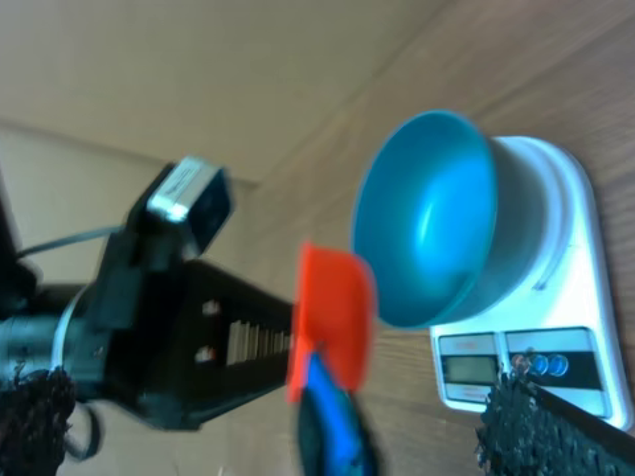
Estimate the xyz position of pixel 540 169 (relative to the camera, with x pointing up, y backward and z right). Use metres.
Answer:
(0.048, -0.314, 0.156)

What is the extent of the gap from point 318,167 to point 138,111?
34.7 centimetres

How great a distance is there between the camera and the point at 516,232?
28.1 centimetres

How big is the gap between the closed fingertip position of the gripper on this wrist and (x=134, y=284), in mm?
101

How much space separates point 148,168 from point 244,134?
315 millimetres

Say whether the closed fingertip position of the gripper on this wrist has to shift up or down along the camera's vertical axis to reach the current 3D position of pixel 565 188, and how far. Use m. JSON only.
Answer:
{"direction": "up", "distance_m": 0.069}

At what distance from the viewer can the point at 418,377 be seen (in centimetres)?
44.7

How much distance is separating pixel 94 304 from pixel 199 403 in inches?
2.29

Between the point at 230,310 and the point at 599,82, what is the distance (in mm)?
317

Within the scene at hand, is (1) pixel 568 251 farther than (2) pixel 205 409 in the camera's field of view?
Yes

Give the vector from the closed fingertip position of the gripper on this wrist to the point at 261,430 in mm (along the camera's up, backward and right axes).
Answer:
(-328, -709, -99)

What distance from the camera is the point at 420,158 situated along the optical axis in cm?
38.3

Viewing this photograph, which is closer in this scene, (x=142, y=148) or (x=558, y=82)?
(x=558, y=82)

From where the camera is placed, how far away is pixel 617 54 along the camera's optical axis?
0.322m

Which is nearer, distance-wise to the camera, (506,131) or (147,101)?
(506,131)

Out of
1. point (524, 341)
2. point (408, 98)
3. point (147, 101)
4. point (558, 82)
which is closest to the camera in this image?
point (524, 341)

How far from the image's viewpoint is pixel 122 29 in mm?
565

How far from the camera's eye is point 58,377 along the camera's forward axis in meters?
0.086

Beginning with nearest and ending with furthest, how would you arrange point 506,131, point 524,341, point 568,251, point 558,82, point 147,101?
point 568,251 → point 524,341 → point 558,82 → point 506,131 → point 147,101

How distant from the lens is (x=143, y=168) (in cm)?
99.8

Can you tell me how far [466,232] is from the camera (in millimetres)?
369

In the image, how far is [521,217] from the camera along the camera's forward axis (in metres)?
0.283

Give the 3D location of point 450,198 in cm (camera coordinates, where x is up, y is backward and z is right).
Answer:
(3.4, -38.5, 11.5)

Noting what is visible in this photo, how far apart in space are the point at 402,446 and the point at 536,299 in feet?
0.744

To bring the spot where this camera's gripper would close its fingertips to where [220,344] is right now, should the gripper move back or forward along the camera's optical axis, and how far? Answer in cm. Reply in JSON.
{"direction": "forward", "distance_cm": 9.4}

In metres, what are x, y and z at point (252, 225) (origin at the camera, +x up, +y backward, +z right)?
(0.032, -1.078, -0.167)

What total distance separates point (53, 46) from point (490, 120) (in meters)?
0.607
